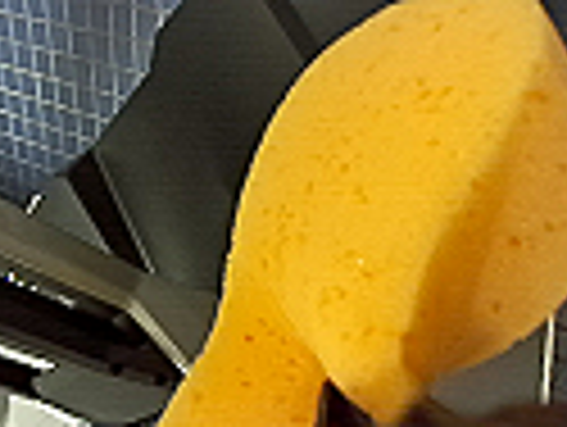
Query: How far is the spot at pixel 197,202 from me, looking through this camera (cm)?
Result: Close to 39.4 centimeters.
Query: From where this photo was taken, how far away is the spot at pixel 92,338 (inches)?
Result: Close to 10.9 inches.
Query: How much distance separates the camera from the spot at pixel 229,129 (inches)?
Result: Its depth is about 13.2 inches.
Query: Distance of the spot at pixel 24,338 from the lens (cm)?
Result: I'd say 24.6 centimeters.
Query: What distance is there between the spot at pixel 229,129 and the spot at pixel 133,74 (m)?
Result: I'd say 0.476 meters.
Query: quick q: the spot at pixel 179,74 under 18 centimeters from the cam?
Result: no
